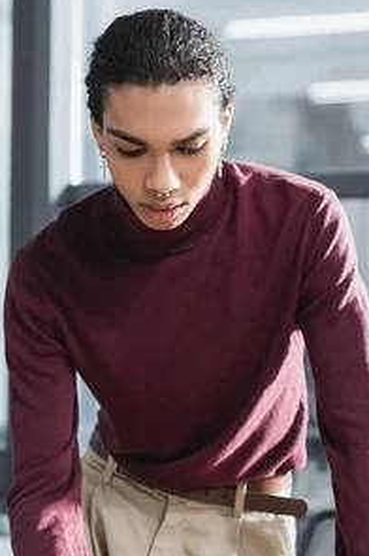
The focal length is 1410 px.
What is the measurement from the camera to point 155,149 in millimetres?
1582

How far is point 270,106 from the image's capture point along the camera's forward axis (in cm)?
300

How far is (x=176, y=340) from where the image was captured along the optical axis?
5.89 feet

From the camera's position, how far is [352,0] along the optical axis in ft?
9.81

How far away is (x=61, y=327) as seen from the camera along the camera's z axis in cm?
177

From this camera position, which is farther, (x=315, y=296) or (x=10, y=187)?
(x=10, y=187)

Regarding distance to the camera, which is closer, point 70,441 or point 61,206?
point 70,441

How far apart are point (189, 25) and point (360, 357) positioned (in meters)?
0.44

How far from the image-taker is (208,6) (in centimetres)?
309

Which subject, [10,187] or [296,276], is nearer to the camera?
[296,276]

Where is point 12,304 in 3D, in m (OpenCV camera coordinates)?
(-0.22, 0.03, 1.77)

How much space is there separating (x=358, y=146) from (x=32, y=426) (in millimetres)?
1417

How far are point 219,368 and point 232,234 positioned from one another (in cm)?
17

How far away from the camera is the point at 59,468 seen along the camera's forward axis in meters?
1.69

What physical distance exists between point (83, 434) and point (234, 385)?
4.13ft

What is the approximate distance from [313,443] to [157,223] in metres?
1.36

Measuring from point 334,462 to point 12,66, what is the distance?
69.7 inches

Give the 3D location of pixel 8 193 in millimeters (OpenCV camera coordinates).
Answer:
(-397, -191, 3207)

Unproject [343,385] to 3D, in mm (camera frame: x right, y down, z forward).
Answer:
(189, 128, 1679)

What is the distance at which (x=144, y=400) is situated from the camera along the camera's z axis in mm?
1831

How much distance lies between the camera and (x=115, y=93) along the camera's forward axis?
63.1 inches
